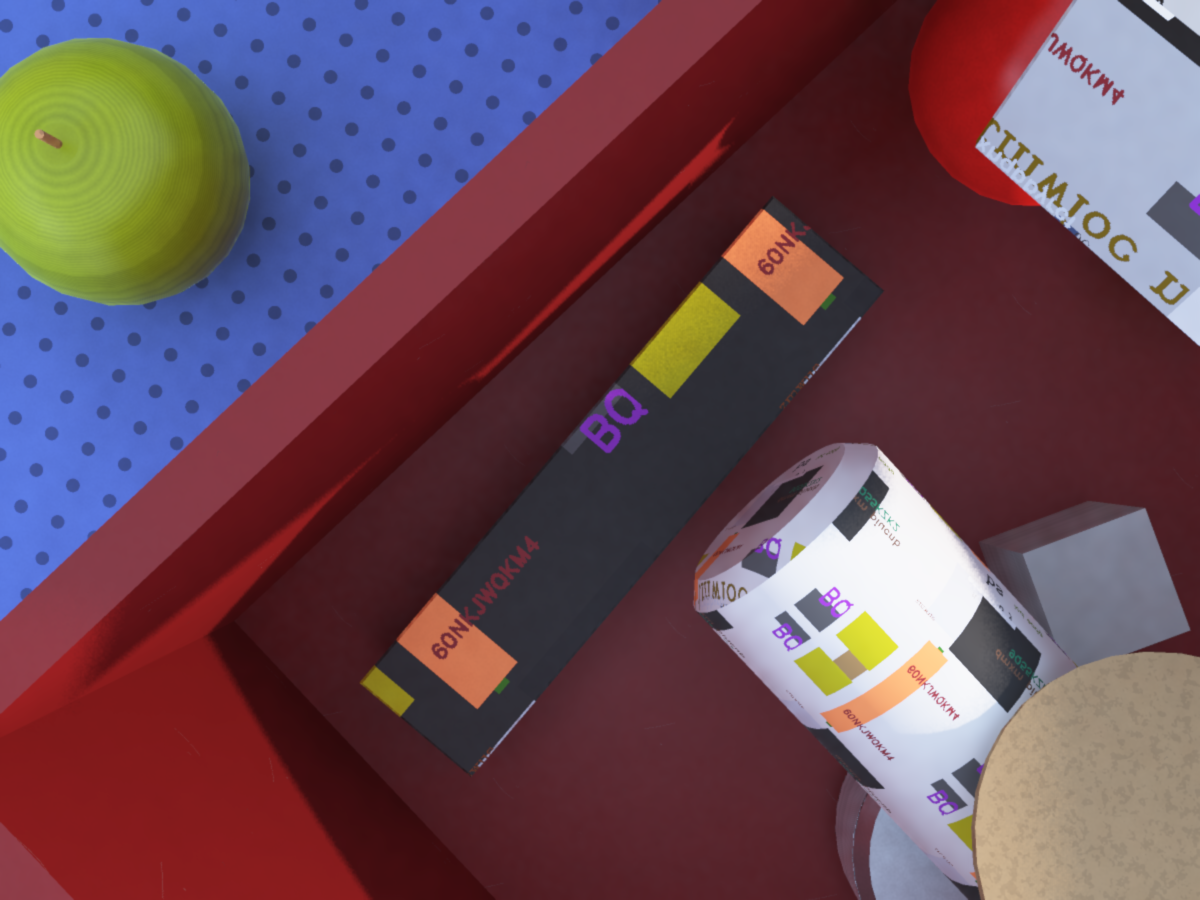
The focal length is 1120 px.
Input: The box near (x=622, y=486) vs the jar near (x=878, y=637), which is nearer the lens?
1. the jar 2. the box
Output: 1.
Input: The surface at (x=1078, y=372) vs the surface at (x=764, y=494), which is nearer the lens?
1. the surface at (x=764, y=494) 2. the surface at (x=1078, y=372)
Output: 1.
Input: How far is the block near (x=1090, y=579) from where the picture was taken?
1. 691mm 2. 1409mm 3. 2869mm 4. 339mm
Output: 4.
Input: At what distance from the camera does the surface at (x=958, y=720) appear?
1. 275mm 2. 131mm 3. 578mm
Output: 1.
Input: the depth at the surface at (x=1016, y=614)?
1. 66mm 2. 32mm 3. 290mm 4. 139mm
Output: 3.
